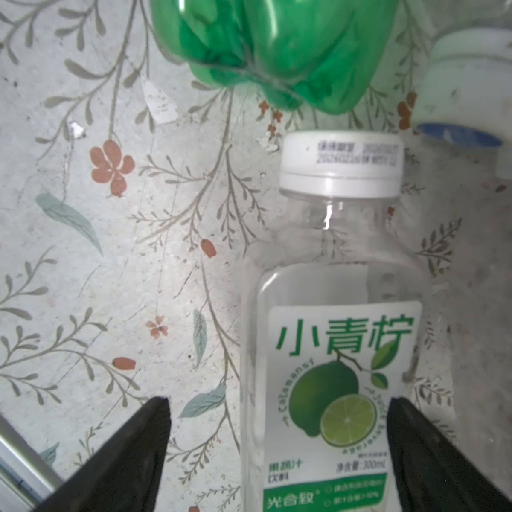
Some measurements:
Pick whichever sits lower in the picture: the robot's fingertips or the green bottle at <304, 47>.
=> The robot's fingertips.
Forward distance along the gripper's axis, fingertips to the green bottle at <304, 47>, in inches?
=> Approx. 0.4 inches.
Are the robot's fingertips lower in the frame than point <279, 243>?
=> Yes.
